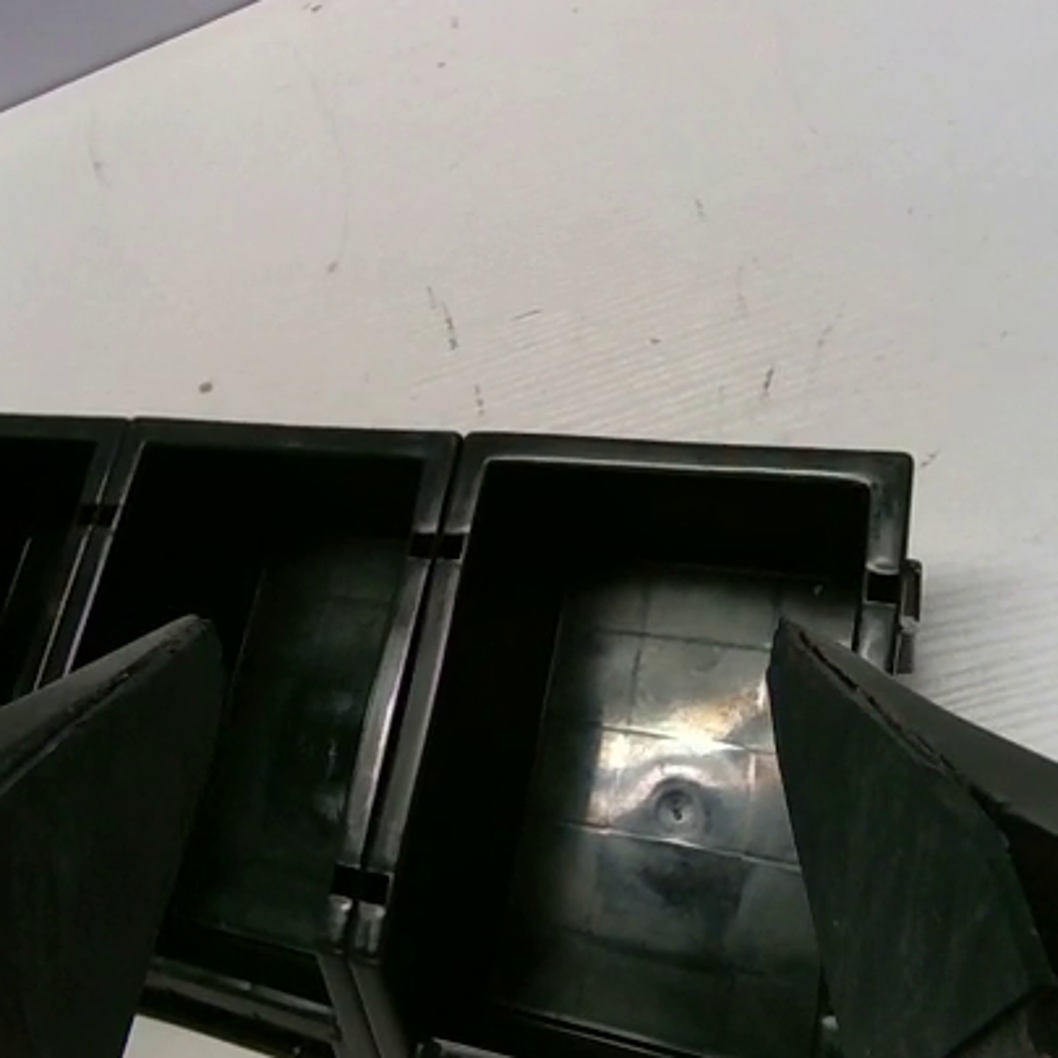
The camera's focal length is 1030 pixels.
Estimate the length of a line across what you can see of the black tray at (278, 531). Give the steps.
Actual size ≈ 17.9 cm
Opposite edges: (212, 1033), (278, 428)
Apparent size = √((278 − 212)² + (1033 − 428)²) = 609 px
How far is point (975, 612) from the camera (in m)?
0.305
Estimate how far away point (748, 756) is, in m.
0.308
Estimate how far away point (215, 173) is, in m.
0.476
